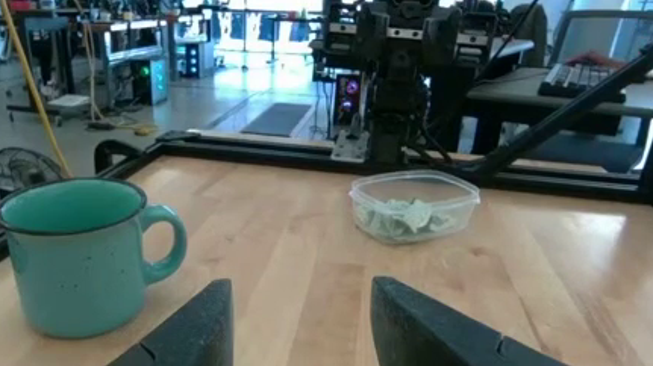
> A person facing the same way as the camera: which side of the mug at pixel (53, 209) is the handle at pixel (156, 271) on for them, right or left?
right
> To avoid crossing, the arm entering from the image's right edge should take which object, the mug or the handle?
the handle
